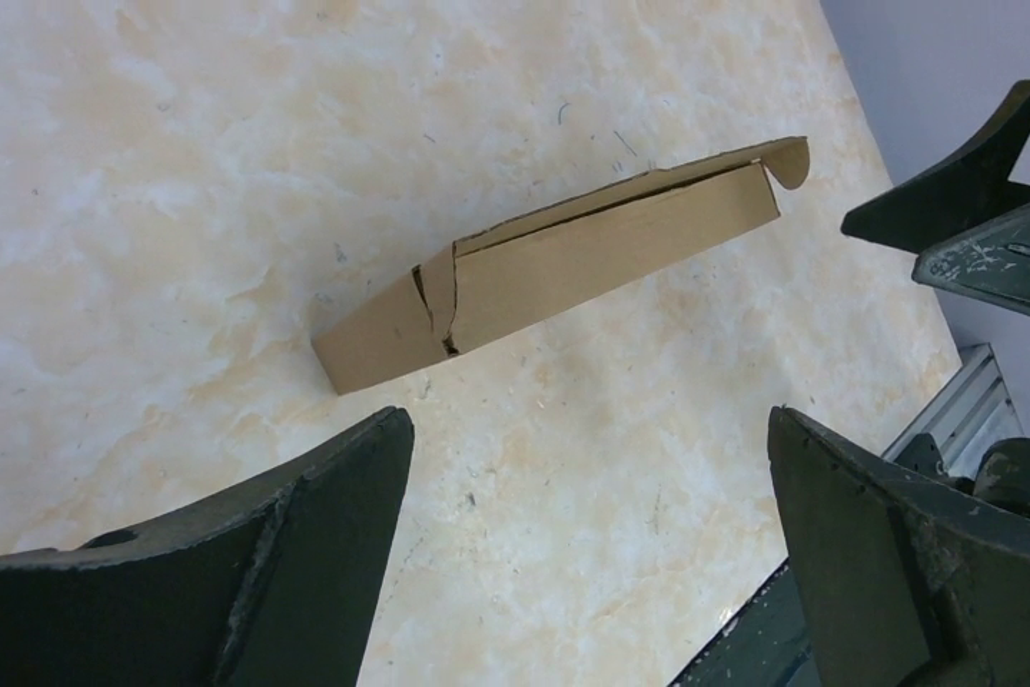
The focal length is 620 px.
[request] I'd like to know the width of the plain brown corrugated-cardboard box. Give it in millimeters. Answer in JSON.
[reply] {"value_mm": 36}
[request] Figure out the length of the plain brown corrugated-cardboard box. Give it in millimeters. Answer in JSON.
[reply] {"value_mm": 251}
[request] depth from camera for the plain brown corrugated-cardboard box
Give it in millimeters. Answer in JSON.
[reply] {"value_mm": 216}
